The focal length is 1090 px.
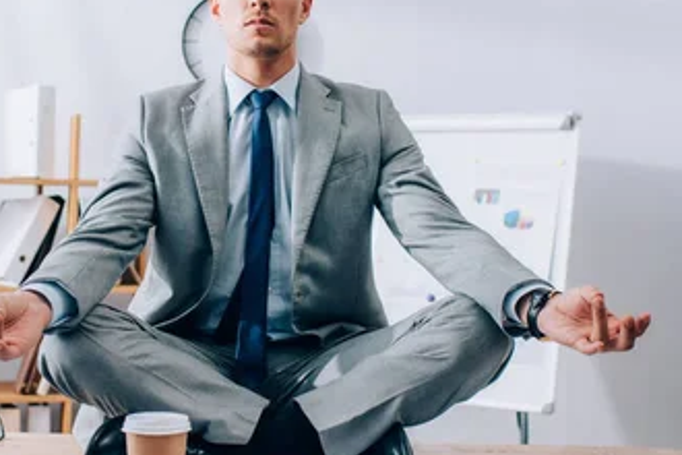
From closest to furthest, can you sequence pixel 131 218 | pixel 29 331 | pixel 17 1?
pixel 29 331 → pixel 131 218 → pixel 17 1

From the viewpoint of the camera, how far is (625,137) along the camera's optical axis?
3307mm

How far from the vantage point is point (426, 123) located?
117 inches

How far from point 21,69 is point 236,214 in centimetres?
147

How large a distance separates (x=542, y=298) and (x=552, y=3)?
74.5 inches

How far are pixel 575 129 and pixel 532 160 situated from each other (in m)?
0.13

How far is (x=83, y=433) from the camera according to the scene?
1.74 meters

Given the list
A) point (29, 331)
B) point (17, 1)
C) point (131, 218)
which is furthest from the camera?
point (17, 1)

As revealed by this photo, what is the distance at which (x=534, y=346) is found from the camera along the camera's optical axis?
2.84m

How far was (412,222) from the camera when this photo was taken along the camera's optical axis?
1893 mm

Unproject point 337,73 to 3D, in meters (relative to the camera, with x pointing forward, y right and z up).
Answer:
(3.24, -0.01, 0.46)

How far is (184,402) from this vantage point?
1626 millimetres

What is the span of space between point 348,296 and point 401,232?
0.49ft

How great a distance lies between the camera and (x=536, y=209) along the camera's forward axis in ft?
9.32

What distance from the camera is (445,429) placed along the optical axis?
328 cm

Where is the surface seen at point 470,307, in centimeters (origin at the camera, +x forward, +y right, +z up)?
(169, 19, -12)

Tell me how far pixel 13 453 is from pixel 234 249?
505 millimetres

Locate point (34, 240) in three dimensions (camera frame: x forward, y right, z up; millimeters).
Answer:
(2854, -815, -37)

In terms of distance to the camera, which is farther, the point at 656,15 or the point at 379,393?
the point at 656,15

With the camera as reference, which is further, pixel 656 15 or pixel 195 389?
pixel 656 15

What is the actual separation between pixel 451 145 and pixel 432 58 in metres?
0.42

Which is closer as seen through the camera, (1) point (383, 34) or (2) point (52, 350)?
(2) point (52, 350)

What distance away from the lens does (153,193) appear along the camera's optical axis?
1.94 metres
